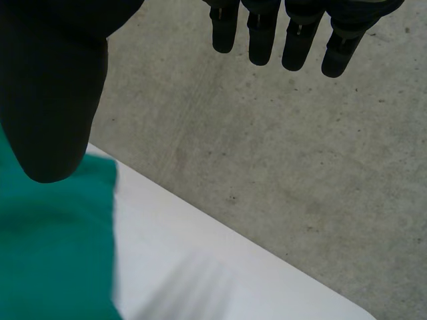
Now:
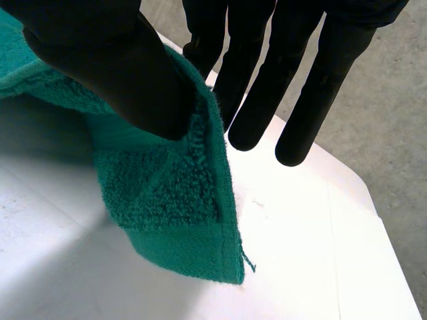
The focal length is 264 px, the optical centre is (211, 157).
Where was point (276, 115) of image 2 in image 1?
[280, 257]
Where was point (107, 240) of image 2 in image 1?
out of view
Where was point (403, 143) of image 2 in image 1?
[408, 281]
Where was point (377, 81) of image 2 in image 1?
[367, 223]
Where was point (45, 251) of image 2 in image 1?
out of view
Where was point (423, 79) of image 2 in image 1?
[406, 221]
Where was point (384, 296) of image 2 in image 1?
out of view
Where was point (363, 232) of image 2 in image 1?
out of view
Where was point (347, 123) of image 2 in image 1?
[349, 262]
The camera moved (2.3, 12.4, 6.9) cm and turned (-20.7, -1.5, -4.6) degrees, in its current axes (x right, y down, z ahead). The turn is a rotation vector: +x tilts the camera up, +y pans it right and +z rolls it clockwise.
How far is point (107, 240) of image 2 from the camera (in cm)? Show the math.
Same point in image 1: out of view, so can't triangulate
Estimated depth ≈ 18.3 cm
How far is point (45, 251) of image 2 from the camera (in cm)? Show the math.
Same point in image 1: out of view, so can't triangulate
Estimated depth ≈ 15.8 cm
